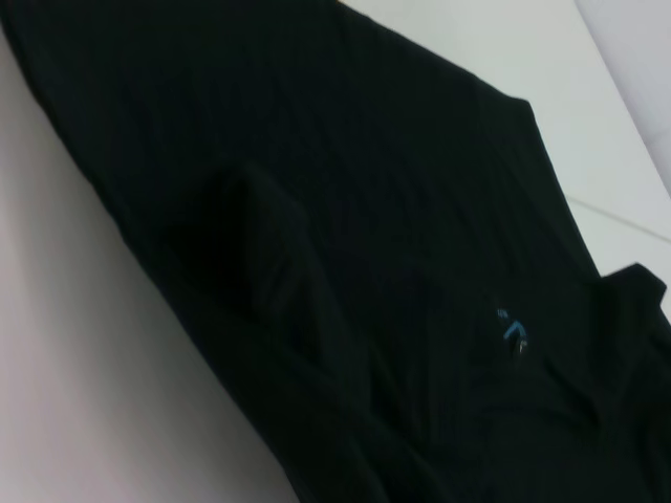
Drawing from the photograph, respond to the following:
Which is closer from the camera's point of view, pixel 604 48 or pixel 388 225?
pixel 388 225

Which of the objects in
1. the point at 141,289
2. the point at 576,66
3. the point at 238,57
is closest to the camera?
the point at 141,289

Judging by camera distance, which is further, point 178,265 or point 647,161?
point 647,161

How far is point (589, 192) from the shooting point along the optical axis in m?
0.672

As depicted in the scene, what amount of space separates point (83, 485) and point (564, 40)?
86.9 cm

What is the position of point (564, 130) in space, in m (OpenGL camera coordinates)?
(0.259, 0.137, -0.706)

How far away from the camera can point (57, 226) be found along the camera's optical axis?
0.800ft

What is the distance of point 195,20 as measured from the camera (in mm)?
352

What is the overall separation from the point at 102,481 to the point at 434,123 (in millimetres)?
365

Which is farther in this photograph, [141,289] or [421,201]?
[421,201]

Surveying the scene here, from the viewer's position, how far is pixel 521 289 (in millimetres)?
462

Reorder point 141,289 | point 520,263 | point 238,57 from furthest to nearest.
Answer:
1. point 520,263
2. point 238,57
3. point 141,289

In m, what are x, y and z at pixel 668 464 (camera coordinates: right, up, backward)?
(0.243, -0.150, -0.461)

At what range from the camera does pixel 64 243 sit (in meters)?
0.243

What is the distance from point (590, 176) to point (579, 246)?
16.5 cm

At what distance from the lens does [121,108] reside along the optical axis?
29.0cm

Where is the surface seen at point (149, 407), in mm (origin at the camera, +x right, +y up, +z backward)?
(-65, -56, -235)

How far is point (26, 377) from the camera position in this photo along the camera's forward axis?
21.2 centimetres

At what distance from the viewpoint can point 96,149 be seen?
10.60 inches

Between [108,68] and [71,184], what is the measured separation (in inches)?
2.73

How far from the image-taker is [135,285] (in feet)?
0.836

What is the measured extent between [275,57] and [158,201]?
154mm

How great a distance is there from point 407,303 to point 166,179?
15.6 cm
